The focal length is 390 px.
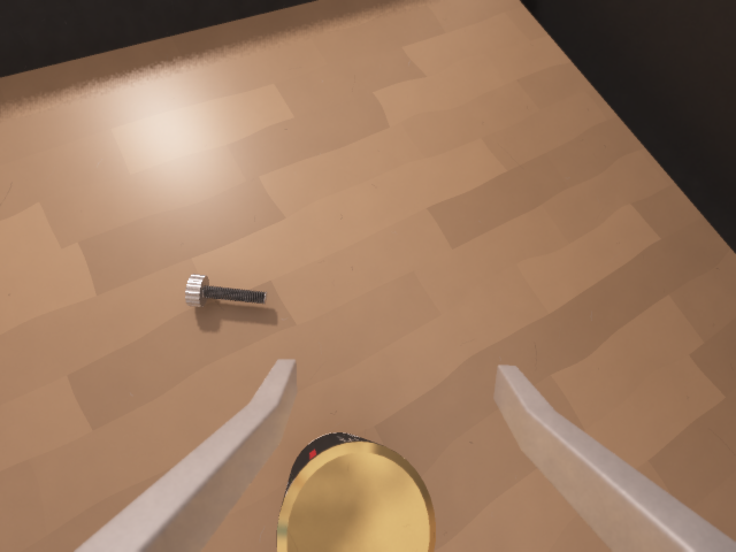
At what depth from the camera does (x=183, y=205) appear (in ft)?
1.057

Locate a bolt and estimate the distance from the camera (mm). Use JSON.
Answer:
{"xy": [205, 292], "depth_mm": 285}

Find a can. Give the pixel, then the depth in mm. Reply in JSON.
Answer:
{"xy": [354, 500], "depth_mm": 160}

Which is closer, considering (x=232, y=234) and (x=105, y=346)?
(x=105, y=346)

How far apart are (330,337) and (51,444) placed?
194 mm

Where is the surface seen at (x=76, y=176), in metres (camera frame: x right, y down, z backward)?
(-0.237, -0.081, -0.317)

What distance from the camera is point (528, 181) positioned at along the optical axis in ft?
1.264

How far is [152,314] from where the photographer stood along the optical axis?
11.39 inches

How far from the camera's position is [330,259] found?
32.6cm

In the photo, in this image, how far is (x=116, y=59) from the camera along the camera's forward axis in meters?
0.361

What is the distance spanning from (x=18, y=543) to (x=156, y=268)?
18.5 cm

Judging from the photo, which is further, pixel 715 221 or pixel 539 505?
pixel 715 221

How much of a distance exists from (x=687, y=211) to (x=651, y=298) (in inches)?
4.70

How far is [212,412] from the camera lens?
273 mm

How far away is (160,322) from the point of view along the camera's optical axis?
0.288 meters

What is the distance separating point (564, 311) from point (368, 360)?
18.0 centimetres

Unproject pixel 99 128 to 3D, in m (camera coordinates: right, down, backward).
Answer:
(-0.230, -0.127, -0.334)

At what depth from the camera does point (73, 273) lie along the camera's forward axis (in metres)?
0.291

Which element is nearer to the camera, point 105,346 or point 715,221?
point 105,346
